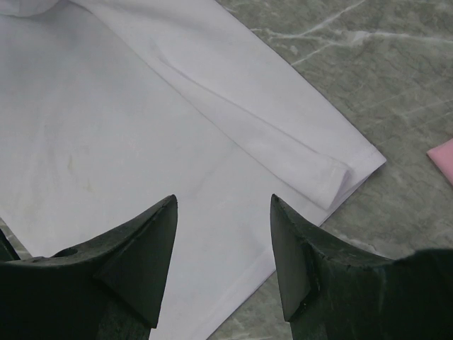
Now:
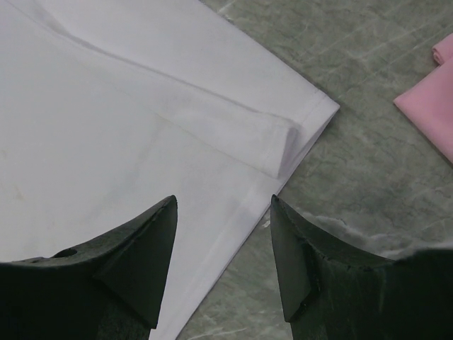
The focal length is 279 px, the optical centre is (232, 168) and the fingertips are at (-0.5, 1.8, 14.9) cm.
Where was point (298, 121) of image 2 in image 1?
[352, 166]
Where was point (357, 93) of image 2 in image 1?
[397, 142]
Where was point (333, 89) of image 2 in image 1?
[378, 136]
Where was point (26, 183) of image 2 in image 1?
[98, 178]
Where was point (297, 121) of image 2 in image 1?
[351, 166]
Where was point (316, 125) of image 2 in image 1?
[365, 172]
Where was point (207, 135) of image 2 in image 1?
[270, 164]
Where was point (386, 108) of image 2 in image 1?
[420, 157]
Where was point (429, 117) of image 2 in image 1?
out of view
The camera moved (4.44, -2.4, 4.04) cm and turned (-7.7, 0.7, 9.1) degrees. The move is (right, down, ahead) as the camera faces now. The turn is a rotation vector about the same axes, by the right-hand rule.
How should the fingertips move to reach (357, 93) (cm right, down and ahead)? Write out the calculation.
Same point in image 1: (397, 142)
Lens distortion: small
With the camera's turn undone = (397, 142) rotated by (7.7, -0.7, -9.1) degrees = (388, 78)
Parallax in x = 388 − 357 = 31 px
Pixels from centre = 388 − 232 = 156 px
Depth = (focal length × move right − pixels from centre × move ahead) ÷ parallax = (279 × 4.44 − 156 × 4.04) ÷ 31 = (1238.76 − 630.24) ÷ 31 = 608.52 ÷ 31 = 19.6 cm
Right of the camera ≈ 9.0 cm
Down from the camera ≈ -5.4 cm
From the fingertips = (right, down, depth) − fingertips = (9.0, -5.4, 19.6) − (-0.5, 1.8, 14.9) = (9.5, -7.2, 4.7) cm
Is that point where the fingertips would close? no
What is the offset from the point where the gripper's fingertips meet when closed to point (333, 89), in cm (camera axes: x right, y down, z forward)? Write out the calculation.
Same point in image 1: (378, 136)
Lens distortion: small
With the camera's turn undone = (378, 136) rotated by (7.7, -0.7, -9.1) degrees = (368, 74)
Parallax in x = 368 − 333 = 35 px
Pixels from centre = 368 − 232 = 136 px
Depth = (focal length × move right − pixels from centre × move ahead) ÷ parallax = (279 × 4.44 − 136 × 4.04) ÷ 35 = (1238.76 − 549.44) ÷ 35 = 689.32 ÷ 35 = 19.7 cm
Right of the camera = (x − centre x) × depth ÷ focal length = (333 − 232) × 19.7 ÷ 279 = 7.1 cm
Down from the camera = (y − centre y) × depth ÷ focal length = (89 − 168) × 19.7 ÷ 279 = -5.6 cm
From the fingertips = (right, down, depth) − fingertips = (7.1, -5.6, 19.7) − (-0.5, 1.8, 14.9) = (7.6, -7.4, 4.8) cm
Is that point where the fingertips would close? no
